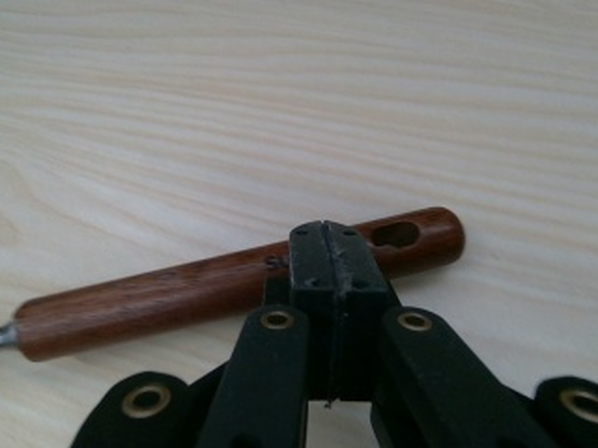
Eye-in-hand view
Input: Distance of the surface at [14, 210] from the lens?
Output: ~14.8 centimeters
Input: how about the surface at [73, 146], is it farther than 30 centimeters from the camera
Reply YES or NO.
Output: NO
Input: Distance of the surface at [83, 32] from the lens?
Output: ~20.3 centimeters
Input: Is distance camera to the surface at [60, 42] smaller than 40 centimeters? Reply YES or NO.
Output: YES
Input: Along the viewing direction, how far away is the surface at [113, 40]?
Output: ~20.0 centimeters
